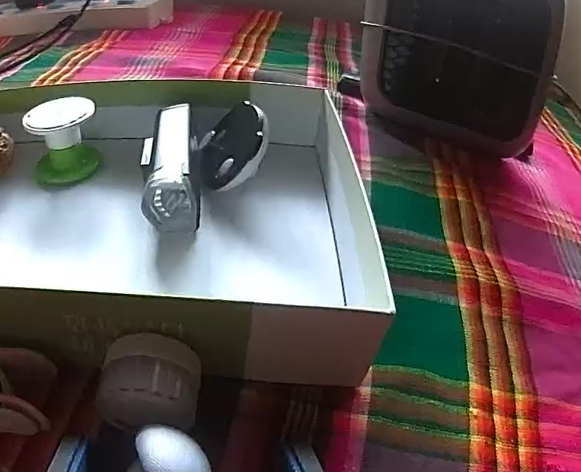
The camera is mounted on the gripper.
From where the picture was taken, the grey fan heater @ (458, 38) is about twenty-four centimetres away.
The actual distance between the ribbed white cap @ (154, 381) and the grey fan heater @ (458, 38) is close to twenty-four centimetres.
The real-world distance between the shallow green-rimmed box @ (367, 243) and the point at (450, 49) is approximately seventeen centimetres.
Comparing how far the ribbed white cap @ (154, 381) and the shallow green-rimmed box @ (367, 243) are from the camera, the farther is the shallow green-rimmed box.
